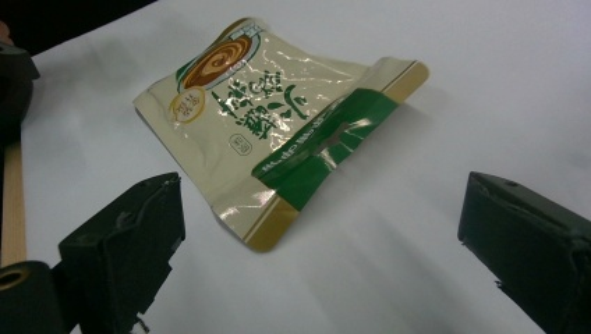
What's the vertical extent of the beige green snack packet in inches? I'd say 1.1 in.
